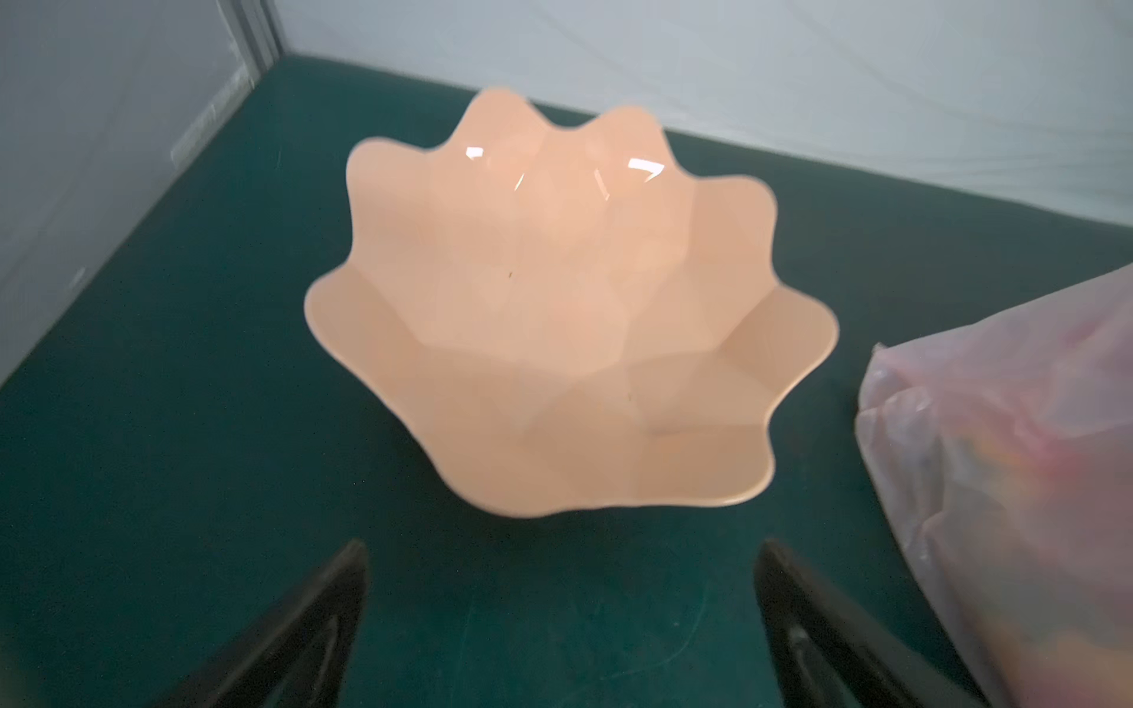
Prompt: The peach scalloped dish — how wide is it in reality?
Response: 0.223 meters

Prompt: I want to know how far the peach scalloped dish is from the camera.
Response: 0.251 meters

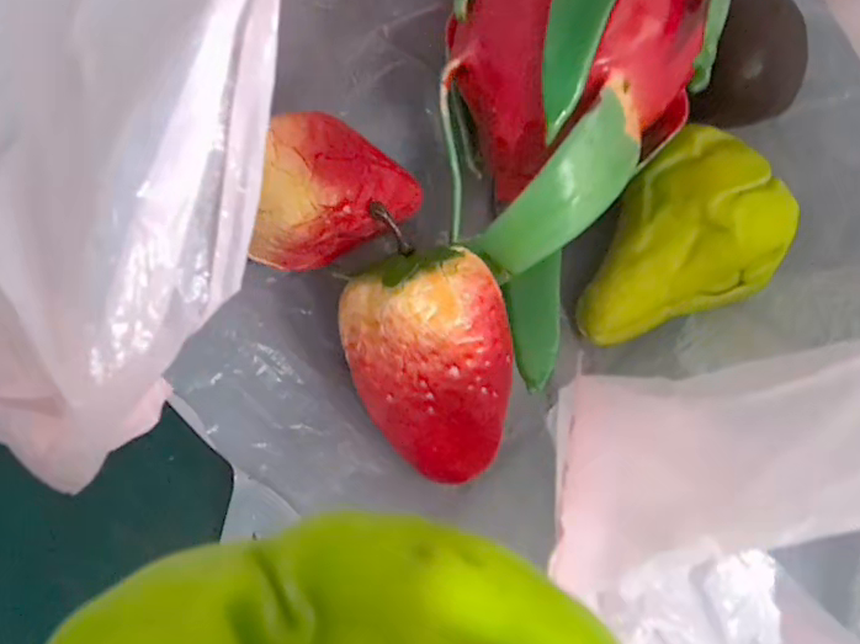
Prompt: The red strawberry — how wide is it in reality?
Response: 0.052 meters

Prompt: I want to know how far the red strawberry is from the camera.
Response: 0.261 meters

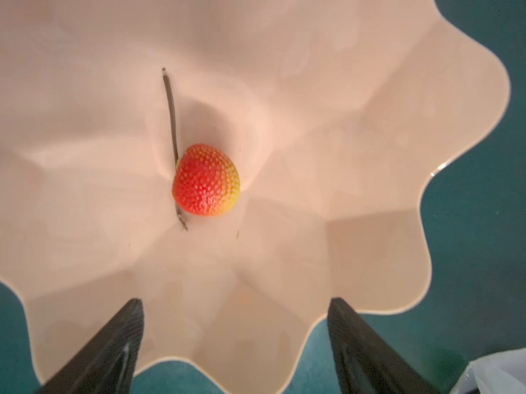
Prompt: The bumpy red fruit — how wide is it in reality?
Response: 0.039 meters

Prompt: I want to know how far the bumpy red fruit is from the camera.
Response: 0.136 meters

